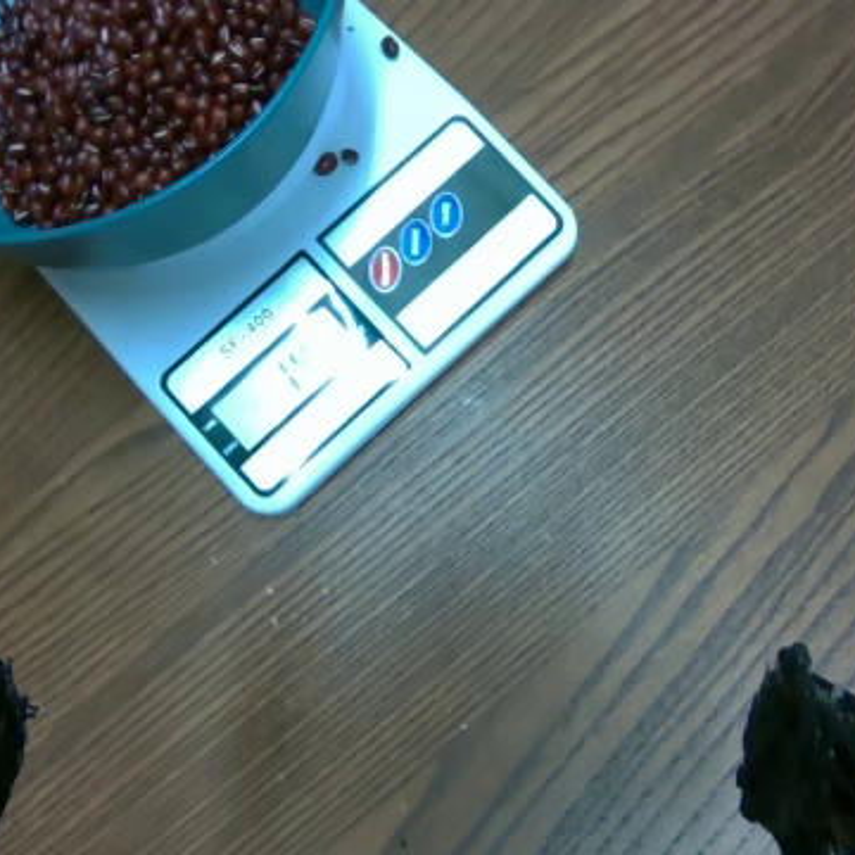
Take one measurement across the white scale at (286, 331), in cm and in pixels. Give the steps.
True span ≈ 15.2 cm
Opposite edges: (152, 403), (479, 113)
Span in the image = √((479 − 152)² + (403 − 113)²) = 437 px
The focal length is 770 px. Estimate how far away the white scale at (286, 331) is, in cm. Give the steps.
Depth = focal length × true span ÷ span in the image = 770 × 15.2 ÷ 437 = 26.8 cm
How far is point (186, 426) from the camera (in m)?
0.263
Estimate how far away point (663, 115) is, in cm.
28.7
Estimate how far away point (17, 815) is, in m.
0.264
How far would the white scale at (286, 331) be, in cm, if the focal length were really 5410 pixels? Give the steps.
Depth = focal length × true span ÷ span in the image = 5410 × 15.2 ÷ 437 = 188.2 cm
